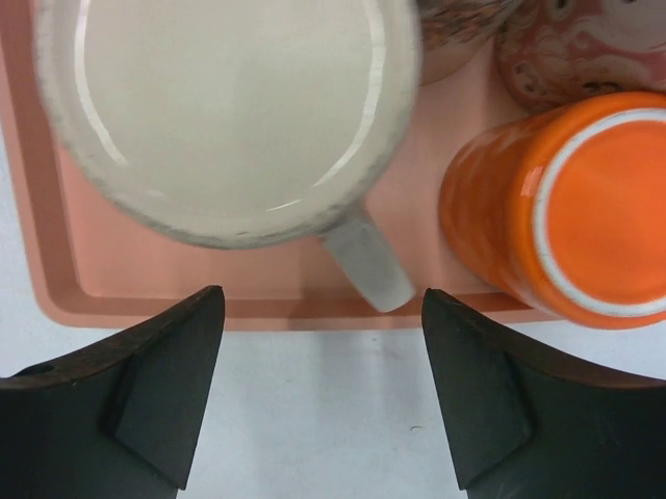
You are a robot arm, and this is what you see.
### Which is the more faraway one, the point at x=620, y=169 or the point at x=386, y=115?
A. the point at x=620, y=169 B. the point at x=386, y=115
A

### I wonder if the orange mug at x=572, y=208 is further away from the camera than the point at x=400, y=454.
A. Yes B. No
B

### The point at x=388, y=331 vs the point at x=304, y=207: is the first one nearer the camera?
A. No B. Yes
A

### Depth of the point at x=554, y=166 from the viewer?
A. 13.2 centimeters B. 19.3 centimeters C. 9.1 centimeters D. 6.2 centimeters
A

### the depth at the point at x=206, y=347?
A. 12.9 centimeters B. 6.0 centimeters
A

